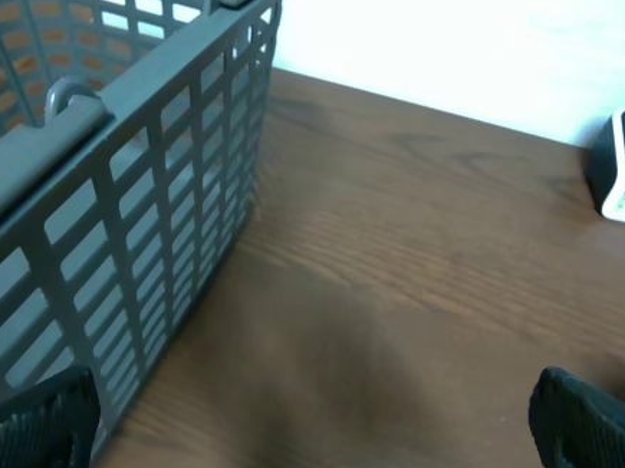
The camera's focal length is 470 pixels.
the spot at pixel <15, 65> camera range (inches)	16.5
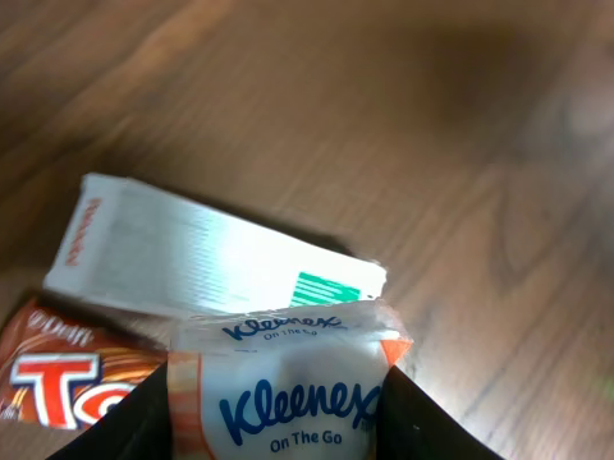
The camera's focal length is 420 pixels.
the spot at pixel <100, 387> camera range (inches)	6.3
